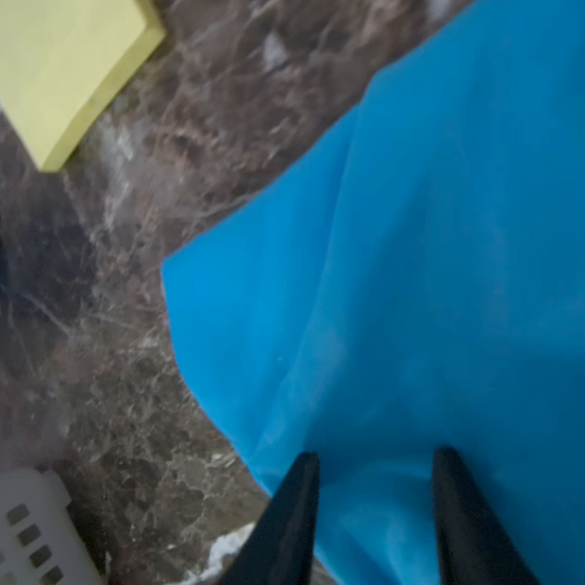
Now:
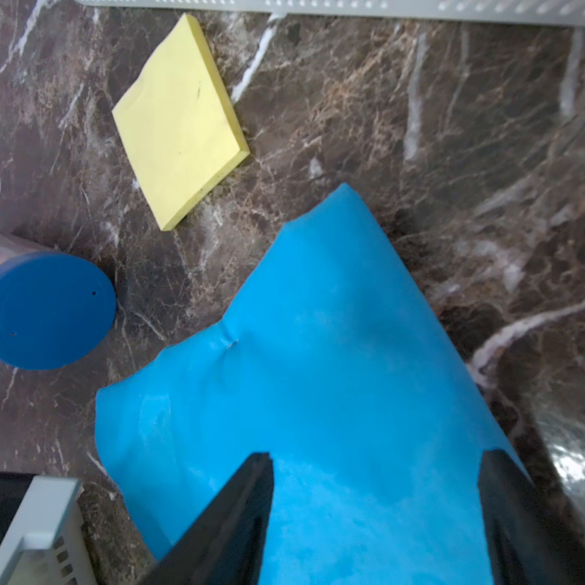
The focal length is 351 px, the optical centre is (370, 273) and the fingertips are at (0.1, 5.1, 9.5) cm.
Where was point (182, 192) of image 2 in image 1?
[64, 107]
